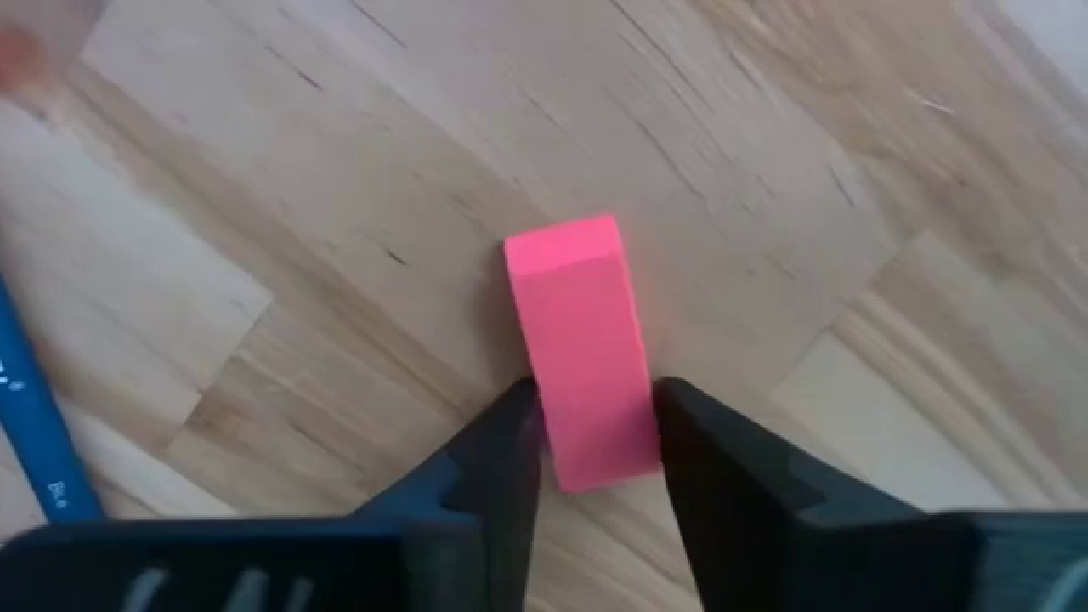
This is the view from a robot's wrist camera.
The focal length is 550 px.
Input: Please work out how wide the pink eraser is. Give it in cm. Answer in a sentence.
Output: I'd put it at 1.9 centimeters.
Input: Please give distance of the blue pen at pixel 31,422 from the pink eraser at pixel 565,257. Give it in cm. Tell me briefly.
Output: approx 9.6 centimeters
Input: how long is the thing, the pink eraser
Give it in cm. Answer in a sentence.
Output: That's around 4.6 centimeters.
